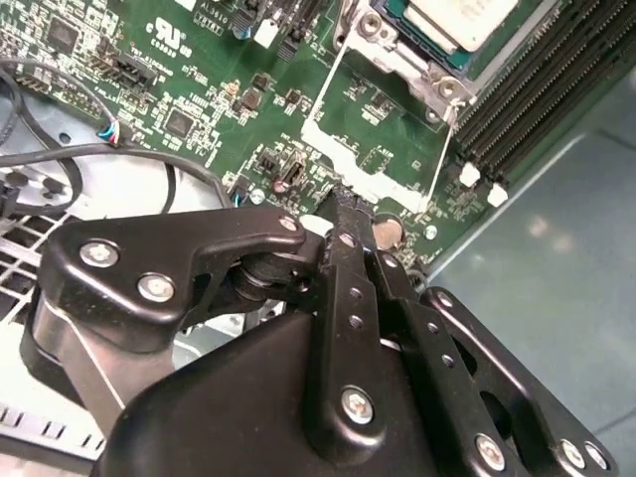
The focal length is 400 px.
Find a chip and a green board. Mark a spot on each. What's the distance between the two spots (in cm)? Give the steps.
Chip: at (63, 37), depth: about 16.9 cm
Green board: at (204, 64), depth: about 17.7 cm
Difference across the image: about 6.0 cm
Depth difference = 17.7 - 16.9 = 0.8 cm
Distance = sqrt(difference across the image^2 + depth difference^2) = sqrt(6.0^2 + 0.8^2) = 6.1 cm
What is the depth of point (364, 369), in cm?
7.1
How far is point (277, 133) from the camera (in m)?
0.195
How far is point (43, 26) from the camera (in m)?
0.167
